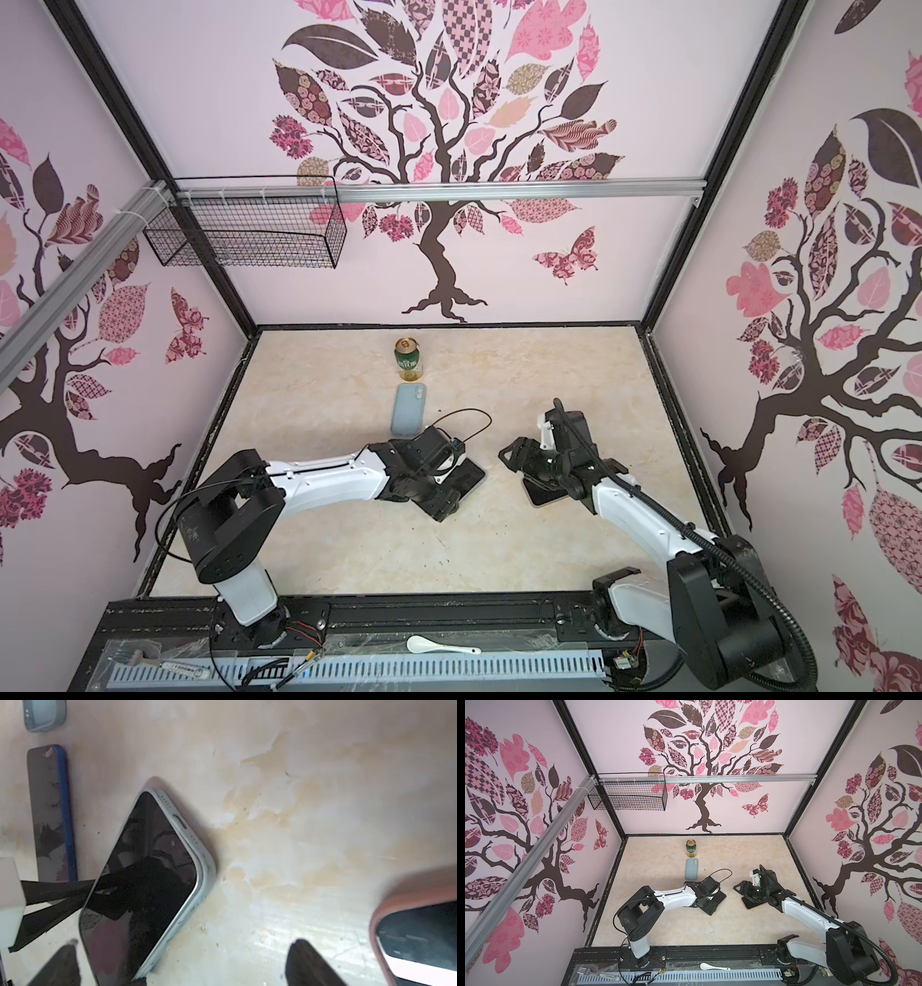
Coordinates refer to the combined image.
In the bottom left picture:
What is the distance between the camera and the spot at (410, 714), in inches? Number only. 4.9
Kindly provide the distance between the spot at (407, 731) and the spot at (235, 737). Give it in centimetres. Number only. 7.6
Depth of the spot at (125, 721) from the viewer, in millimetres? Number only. 220
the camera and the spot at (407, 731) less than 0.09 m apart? No
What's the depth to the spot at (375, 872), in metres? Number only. 0.146
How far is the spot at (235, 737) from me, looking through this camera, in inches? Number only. 6.7
